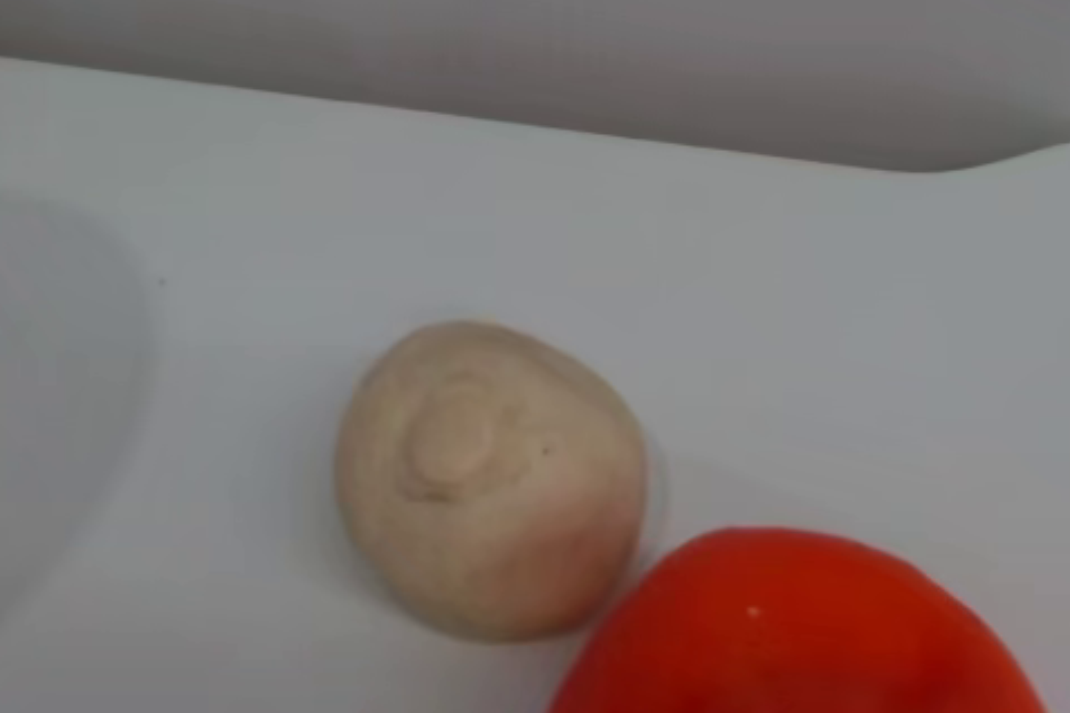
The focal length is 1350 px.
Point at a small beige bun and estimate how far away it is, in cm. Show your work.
Pixel: (487, 476)
Edge pixels: (343, 412), (634, 558)
Apparent span = sqrt((634 - 343)^2 + (558 - 412)^2) = 326 px
Actual span ≈ 6.2 cm
Depth = focal length * actual span / apparent span = 1350 * 6.2 / 326 = 25.7 cm
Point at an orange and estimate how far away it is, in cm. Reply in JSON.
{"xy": [790, 628], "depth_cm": 22.1}
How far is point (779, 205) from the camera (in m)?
0.340
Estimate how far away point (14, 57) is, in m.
0.444
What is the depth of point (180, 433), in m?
0.304
